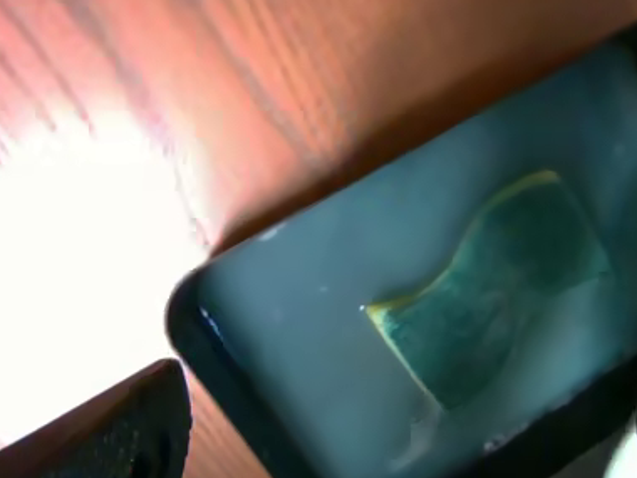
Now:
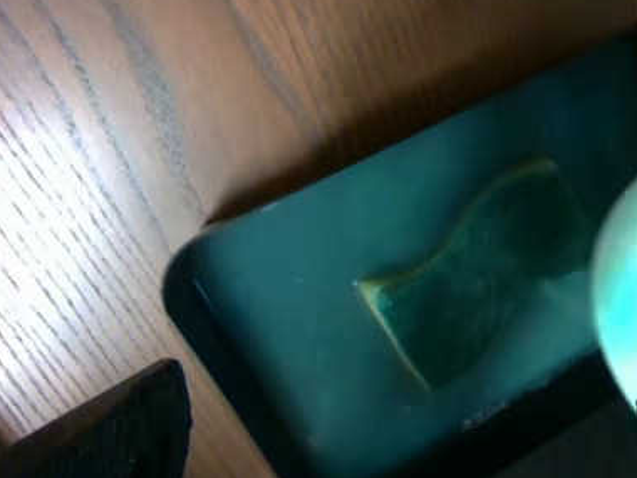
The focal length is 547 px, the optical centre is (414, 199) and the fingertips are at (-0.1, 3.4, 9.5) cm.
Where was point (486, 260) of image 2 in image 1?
[492, 275]
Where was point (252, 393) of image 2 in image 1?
[263, 420]
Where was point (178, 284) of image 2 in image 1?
[184, 313]
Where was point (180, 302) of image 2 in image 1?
[186, 332]
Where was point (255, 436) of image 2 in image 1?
[266, 464]
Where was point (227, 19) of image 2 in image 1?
[219, 56]
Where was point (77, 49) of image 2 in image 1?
[81, 96]
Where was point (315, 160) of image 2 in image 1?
[316, 185]
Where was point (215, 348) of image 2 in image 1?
[224, 379]
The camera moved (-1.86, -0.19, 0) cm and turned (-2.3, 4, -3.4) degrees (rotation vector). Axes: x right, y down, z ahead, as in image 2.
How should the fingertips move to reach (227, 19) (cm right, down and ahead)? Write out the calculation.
Same point in image 1: (219, 56)
Lens distortion: small
Corrected for the turn = (219, 56) rotated by (2.3, -4, 3.4) degrees = (182, 15)
Shift in x = 182 - 227 = -45 px
Pixels from centre = 182 - 414 = -232 px
Depth = (focal length * move right - pixels from centre * move ahead) / shift = (547 * (-1.86) - (-232) * 0) / (-45) = (-1017.42 - 0) / (-45) = -1017.42 / (-45) = 22.6 cm
Right of the camera = (x - centre x) * depth / focal length = (227 - 414) * 22.6 / 547 = -7.7 cm
Down from the camera = (y - centre y) * depth / focal length = (19 - 199) * 22.6 / 547 = -7.4 cm
Offset = (right, down, depth) - fingertips = (-7.7, -7.4, 22.6) - (-0.1, 3.4, 9.5) = (-7.6, -10.8, 13.1) cm
If I closed now, would that point be between the fingertips? no
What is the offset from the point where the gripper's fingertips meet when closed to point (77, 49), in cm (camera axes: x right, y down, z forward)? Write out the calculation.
Same point in image 1: (81, 96)
Lens distortion: small
Corrected for the turn = (81, 96) rotated by (2.3, -4, 3.4) degrees = (31, 46)
Shift in x = 31 - 77 = -46 px
Pixels from centre = 31 - 414 = -383 px
Depth = (focal length * move right - pixels from centre * move ahead) / shift = (547 * (-1.86) - (-383) * 0) / (-46) = (-1017.42 - 0) / (-46) = -1017.42 / (-46) = 22.1 cm
Right of the camera: about -13.8 cm
Down from the camera: about -6.2 cm
Offset = (right, down, depth) - fingertips = (-13.8, -6.2, 22.1) - (-0.1, 3.4, 9.5) = (-13.7, -9.6, 12.6) cm
If I closed now, would that point be between the fingertips? no
